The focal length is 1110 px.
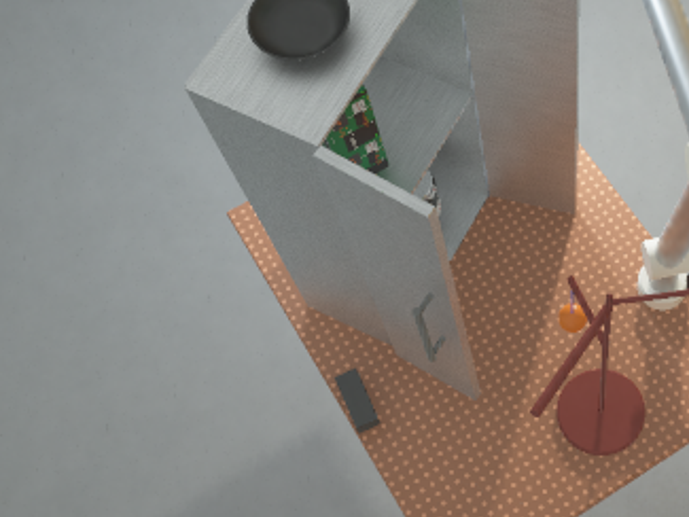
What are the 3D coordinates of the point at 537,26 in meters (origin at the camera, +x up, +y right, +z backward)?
(0.287, 0.235, -1.351)

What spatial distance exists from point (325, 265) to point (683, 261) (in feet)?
1.678

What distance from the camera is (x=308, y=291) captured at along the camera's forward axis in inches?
67.30

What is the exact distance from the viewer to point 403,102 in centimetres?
155.1

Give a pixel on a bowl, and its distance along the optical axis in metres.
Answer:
[297,18], 1.257 metres

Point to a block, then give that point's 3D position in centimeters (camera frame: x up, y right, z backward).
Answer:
(357, 401), at (-21.3, 2.0, -167.6)

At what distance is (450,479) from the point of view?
5.338 feet

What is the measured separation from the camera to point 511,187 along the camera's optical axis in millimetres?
1757

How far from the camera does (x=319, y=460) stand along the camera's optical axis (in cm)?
237.7

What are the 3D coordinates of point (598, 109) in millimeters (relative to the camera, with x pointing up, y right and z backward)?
(361, 605, -2614)

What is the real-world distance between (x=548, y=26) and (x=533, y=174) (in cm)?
38.7

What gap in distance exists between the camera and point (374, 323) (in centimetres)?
167.3

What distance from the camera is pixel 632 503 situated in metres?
2.208

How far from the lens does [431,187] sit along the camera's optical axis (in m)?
1.726

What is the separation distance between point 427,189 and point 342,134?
1.165 ft

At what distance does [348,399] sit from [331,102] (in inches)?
23.82
